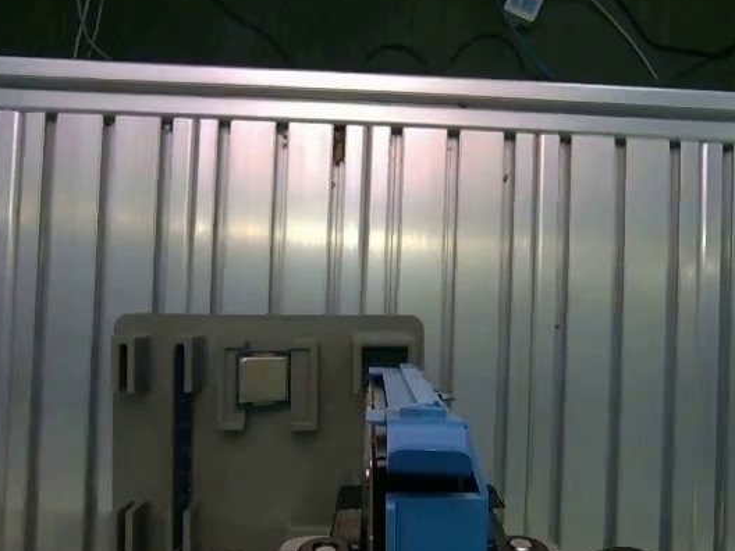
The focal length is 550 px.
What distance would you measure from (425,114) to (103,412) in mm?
302

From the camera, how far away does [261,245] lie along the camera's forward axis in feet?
1.261

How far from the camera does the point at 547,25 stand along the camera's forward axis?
128.0 centimetres

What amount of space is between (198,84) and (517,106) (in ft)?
0.736

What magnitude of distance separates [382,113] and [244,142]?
0.322 feet

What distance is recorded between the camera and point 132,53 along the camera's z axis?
4.096 ft

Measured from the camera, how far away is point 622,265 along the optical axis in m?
0.389

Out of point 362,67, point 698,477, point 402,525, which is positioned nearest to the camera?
point 402,525

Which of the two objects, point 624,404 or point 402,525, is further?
point 624,404

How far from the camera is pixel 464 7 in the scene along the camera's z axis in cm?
126.6

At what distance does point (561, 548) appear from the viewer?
14.68 inches

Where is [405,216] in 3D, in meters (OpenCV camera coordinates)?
(0.027, -0.041, 0.387)

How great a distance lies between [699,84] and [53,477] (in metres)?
1.478

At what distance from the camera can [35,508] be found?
37.2cm

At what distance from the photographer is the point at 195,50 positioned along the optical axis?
1.248m

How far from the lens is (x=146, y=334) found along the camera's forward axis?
0.367 meters

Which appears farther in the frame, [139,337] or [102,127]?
[102,127]

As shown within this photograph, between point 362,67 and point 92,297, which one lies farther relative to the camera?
point 362,67

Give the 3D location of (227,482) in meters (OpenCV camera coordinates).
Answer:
(-0.093, 0.138, 0.364)

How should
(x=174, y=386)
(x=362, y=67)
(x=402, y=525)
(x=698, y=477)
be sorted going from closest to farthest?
(x=402, y=525), (x=174, y=386), (x=698, y=477), (x=362, y=67)

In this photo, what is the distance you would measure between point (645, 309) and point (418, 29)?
1.050m

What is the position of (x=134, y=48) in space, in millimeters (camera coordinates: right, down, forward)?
(-519, -506, 1249)

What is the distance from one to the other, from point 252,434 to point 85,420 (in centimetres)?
11.6
